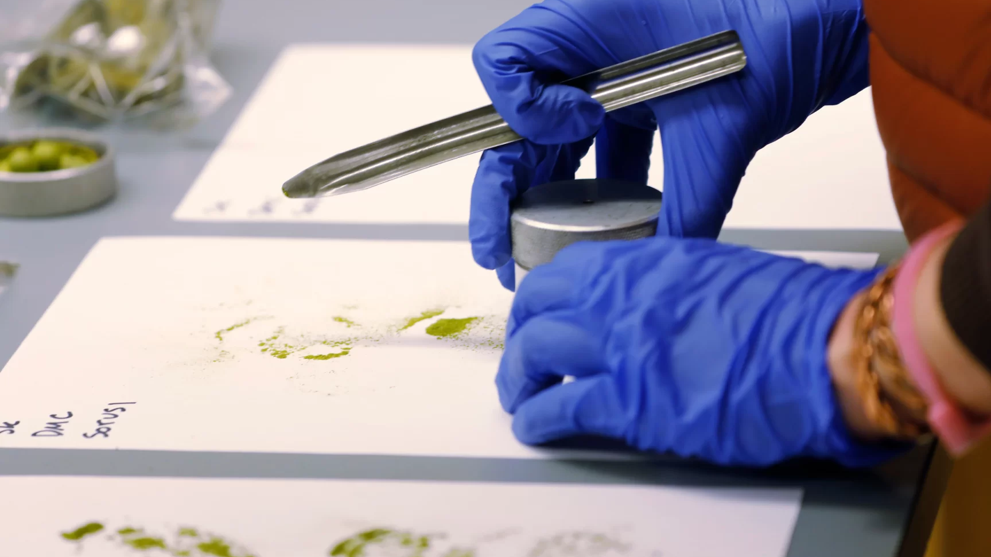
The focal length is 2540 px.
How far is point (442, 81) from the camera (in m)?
1.125
